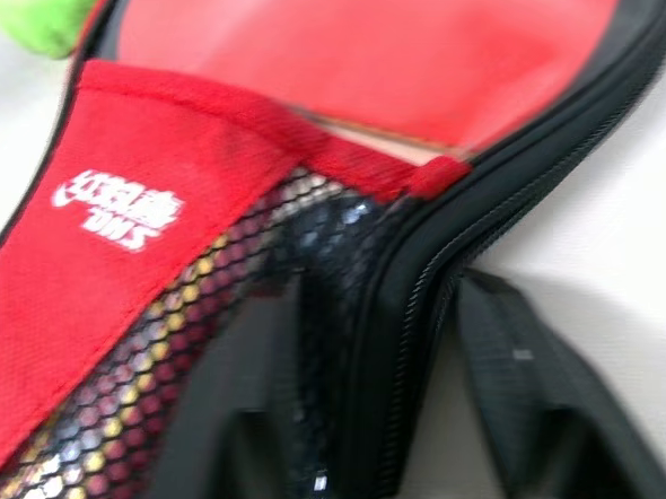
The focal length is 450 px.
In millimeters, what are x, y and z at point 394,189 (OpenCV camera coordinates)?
(13, -13, 93)

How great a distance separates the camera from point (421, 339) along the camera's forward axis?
9.0 centimetres

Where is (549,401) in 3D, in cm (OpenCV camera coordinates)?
(3.1, 2.2, 6.4)

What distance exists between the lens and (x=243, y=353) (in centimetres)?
7.2

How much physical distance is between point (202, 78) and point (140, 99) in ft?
0.065

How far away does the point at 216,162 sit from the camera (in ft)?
0.341

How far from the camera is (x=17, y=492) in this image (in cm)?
8.3

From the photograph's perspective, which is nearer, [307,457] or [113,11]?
[307,457]

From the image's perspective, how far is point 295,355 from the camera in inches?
3.22

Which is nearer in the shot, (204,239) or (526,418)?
(526,418)

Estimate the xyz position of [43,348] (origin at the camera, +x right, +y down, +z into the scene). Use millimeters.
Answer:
(-64, 22, 96)

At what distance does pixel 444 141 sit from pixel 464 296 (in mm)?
35

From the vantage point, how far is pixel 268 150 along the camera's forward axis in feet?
0.335

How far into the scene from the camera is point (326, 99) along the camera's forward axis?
0.116 m

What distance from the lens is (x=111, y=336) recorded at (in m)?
0.092

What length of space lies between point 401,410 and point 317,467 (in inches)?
0.78

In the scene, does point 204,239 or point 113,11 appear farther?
point 113,11

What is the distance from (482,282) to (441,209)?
0.65 inches

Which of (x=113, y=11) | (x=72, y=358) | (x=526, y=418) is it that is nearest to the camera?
(x=526, y=418)

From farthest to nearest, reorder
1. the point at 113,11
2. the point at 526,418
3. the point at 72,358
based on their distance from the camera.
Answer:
1. the point at 113,11
2. the point at 72,358
3. the point at 526,418

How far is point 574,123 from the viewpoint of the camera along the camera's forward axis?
9.0 centimetres

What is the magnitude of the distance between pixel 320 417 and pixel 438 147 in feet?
0.206
